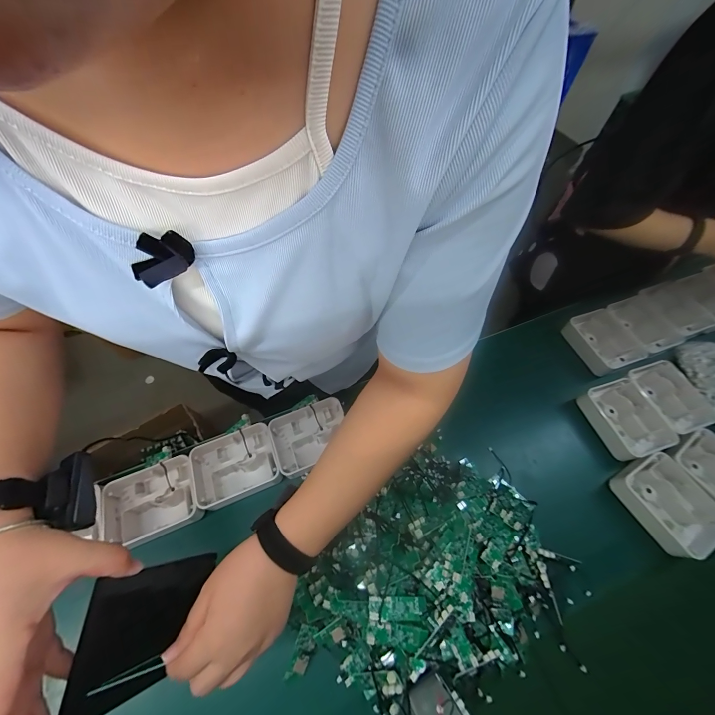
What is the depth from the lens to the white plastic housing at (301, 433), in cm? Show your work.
Edge pixels: (273, 443), (344, 415)
Physical span across the view ≈ 13.1 cm
Span in pixels = sqrt((344 - 273)^2 + (443 - 415)^2) = 76 px
Focal length ≈ 310 px
Depth = focal length * physical span / span in pixels = 310 * 13.1 / 76 = 53.4 cm
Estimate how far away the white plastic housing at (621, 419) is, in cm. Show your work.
Edge pixels: (601, 385), (651, 454)
Physical span across the view ≈ 15.1 cm
Span in pixels = sqrt((651 - 601)^2 + (454 - 385)^2) = 85 px
Depth = focal length * physical span / span in pixels = 310 * 15.1 / 85 = 55.1 cm
